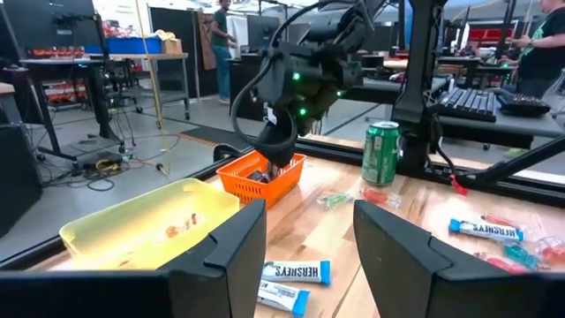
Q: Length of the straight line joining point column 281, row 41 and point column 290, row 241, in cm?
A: 27.1
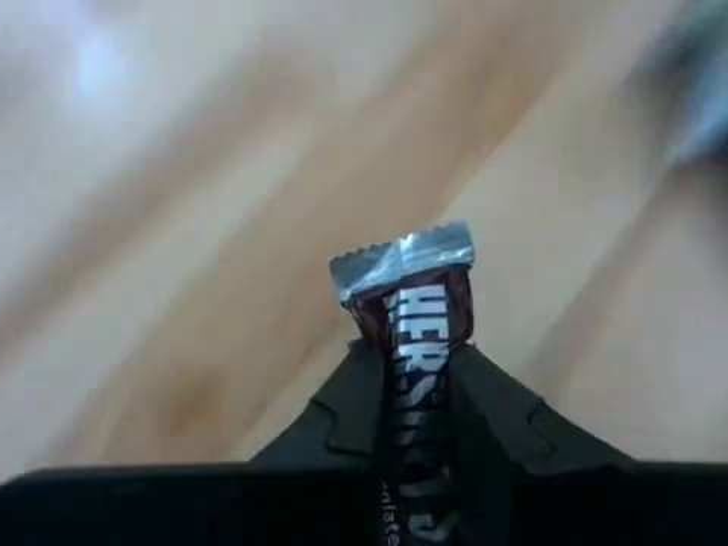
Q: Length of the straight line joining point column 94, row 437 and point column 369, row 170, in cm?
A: 10.8
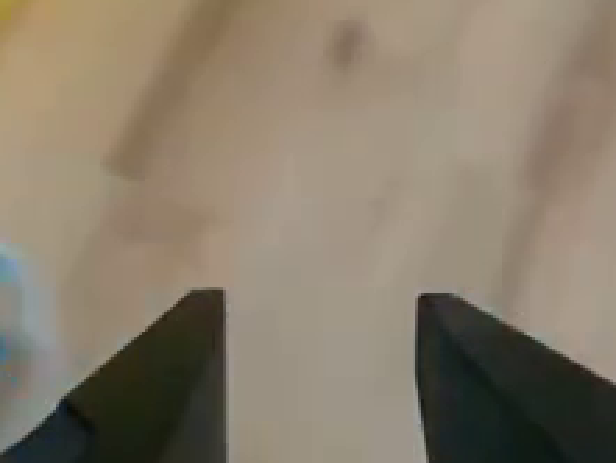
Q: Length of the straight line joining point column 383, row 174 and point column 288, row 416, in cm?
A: 7.3
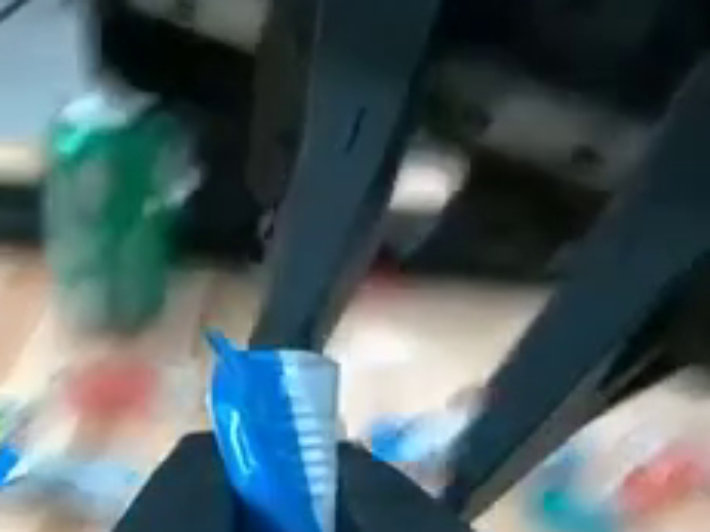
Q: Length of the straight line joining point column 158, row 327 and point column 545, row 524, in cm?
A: 23.0
